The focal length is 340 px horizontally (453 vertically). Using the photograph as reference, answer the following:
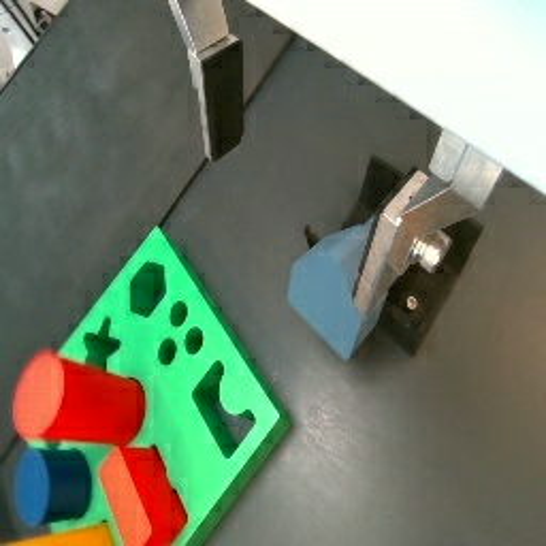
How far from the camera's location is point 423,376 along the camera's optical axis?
314 millimetres

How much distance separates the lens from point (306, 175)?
1.371ft

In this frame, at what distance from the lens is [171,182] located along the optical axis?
458 mm

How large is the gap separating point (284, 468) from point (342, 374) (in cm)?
9.0

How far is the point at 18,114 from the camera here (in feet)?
1.288

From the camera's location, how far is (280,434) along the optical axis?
0.322 metres

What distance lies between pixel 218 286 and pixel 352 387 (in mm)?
181

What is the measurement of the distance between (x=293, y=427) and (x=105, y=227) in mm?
307

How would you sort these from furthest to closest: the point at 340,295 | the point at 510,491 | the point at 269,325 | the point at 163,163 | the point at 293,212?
the point at 163,163
the point at 293,212
the point at 269,325
the point at 510,491
the point at 340,295

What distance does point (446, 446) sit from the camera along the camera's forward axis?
0.958 feet

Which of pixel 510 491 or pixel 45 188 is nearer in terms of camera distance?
pixel 510 491

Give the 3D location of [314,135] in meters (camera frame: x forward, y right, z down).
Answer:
(0.431, 0.062, -0.136)

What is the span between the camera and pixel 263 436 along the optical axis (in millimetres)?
295

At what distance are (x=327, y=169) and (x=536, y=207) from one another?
0.214 m

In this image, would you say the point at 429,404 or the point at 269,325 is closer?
the point at 429,404

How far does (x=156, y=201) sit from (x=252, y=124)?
155mm

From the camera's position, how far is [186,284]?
0.366m

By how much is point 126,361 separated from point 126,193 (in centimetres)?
17.5

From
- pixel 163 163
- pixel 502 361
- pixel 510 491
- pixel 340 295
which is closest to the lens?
pixel 340 295

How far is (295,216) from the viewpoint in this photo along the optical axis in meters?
0.406

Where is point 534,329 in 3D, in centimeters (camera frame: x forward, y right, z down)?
(29.7, 24.0, 3.7)

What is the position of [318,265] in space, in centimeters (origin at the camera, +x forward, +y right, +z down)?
(24.1, 3.8, -0.5)

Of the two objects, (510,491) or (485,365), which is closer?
(510,491)
